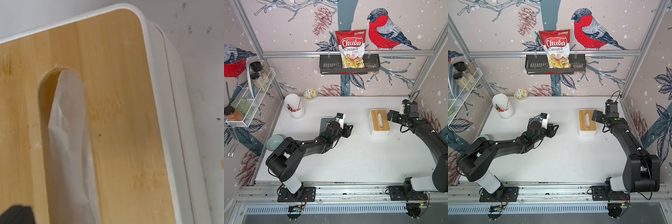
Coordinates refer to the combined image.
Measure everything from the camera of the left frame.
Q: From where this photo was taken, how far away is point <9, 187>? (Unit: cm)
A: 20.4cm
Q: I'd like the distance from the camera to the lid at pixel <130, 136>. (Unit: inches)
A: 7.0in
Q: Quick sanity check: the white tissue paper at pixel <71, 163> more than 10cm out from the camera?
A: yes
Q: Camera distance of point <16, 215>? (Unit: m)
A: 0.105m
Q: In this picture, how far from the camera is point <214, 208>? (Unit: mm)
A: 247mm
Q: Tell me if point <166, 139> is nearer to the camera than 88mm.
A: no
